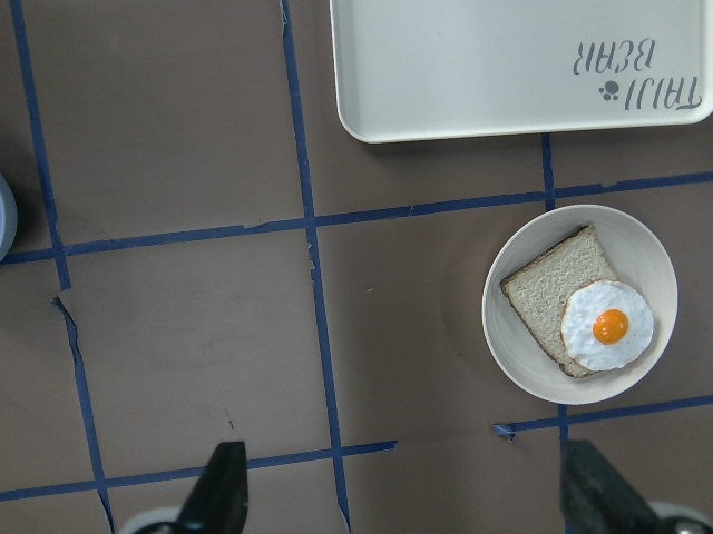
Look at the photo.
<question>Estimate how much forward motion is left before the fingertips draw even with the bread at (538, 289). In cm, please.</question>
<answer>roughly 35.1 cm</answer>
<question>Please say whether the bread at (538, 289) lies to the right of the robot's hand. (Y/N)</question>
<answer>Y</answer>
